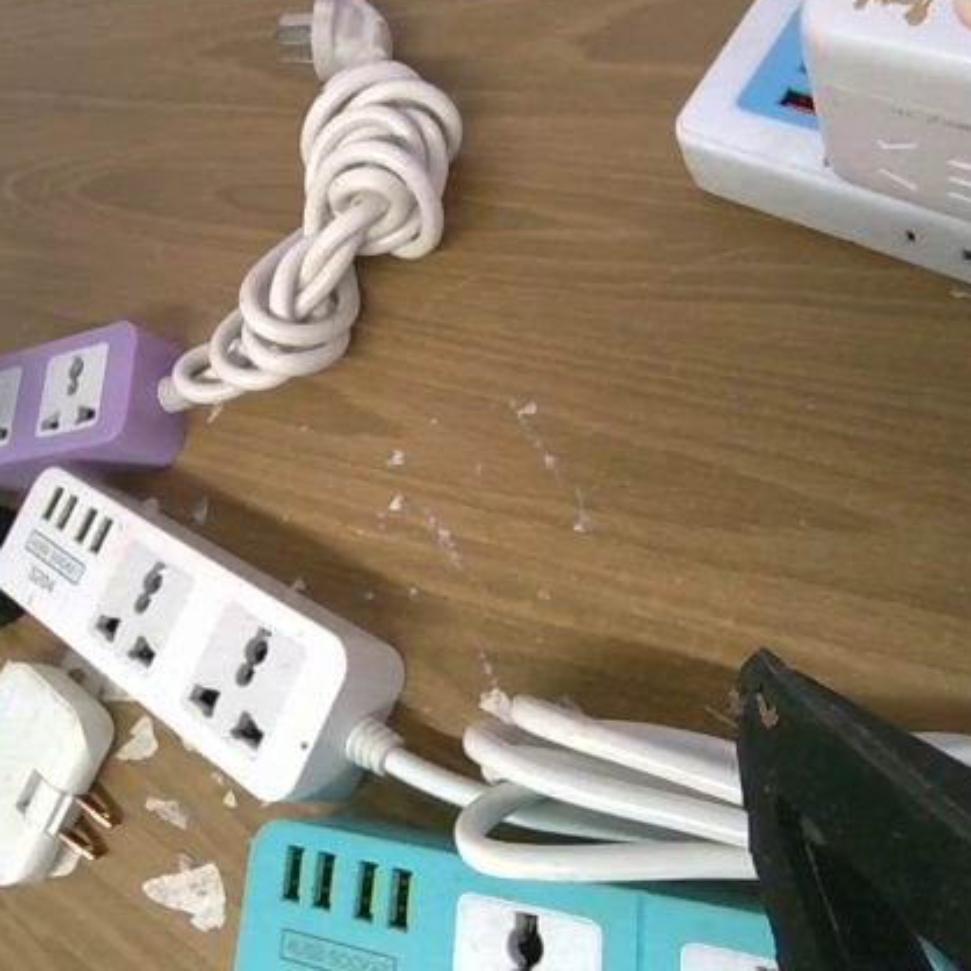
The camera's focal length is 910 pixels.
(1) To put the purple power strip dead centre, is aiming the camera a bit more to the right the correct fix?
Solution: no
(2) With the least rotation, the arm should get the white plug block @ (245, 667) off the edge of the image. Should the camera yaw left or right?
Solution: right
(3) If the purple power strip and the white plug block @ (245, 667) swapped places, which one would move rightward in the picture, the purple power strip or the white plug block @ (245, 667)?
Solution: the purple power strip
